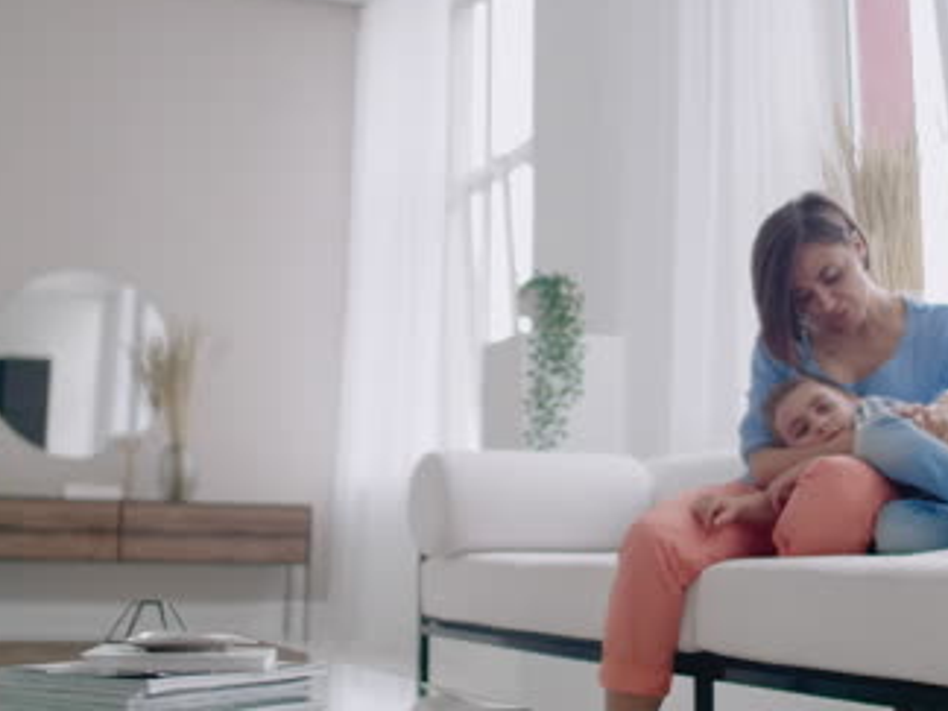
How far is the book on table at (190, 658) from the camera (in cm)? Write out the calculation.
Edge pixels: (79, 658), (277, 660)
True size ≈ 16.6 cm
Apparent size = √((277 − 79)² + (660 − 658)²) = 198 px
Focal length ≈ 1330 px
Distance from the camera = focal length × true size ÷ apparent size = 1330 × 16.6 ÷ 198 = 111.5 cm
